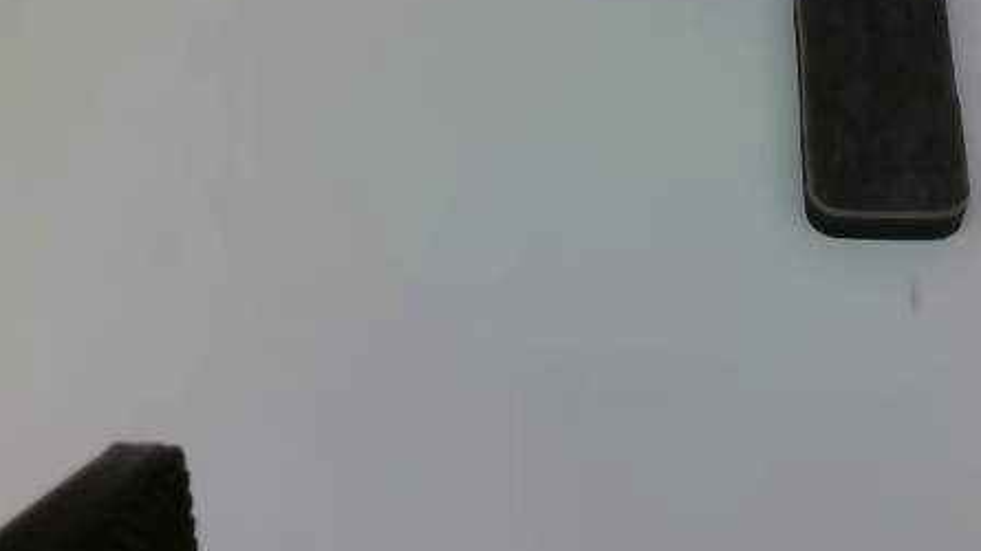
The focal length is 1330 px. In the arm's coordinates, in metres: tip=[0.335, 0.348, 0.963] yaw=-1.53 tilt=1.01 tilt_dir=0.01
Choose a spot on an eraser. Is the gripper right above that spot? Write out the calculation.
Eraser: pixel (885, 93)
Where the gripper would land: below the picture
Gap right in the picture: about 0.097 m
Gap up in the picture: about 0.219 m
Picture right, in the arm's axes = (cos(yaw), sin(yaw)) = (cos(-1.53), sin(-1.53)) = (0.041, -0.999)
Picture up, in the arm's axes = (-sin(yaw), cos(yaw)) = (0.999, 0.041)
Move = gap right * picture right + gap up * picture up = 0.097 * (0.041, -0.999) + 0.219 * (0.999, 0.041) = (0.223, -0.088) m
New position = tip + move = (0.335, 0.348) + (0.223, -0.088) = (0.558, 0.260) m
Distance to move = sqrt(0.223^2 + (-0.088)^2) = 0.240 m
Lined up (within 0.02 m)? 0.240 >= 0.02, so no
